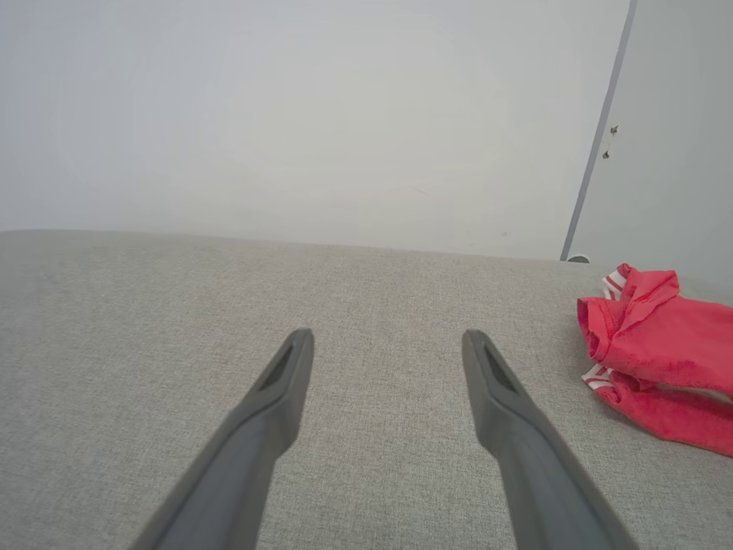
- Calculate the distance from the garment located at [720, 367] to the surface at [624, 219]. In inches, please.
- 20.2in.
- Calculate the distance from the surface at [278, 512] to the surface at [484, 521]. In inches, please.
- 4.1in.
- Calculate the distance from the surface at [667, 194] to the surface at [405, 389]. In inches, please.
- 24.7in.
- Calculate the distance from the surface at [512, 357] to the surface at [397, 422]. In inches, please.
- 4.1in.
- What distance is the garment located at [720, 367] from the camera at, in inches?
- 8.3in.
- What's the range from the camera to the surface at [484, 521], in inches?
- 7.4in.
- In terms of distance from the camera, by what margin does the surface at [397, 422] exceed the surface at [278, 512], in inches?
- 1.5in.
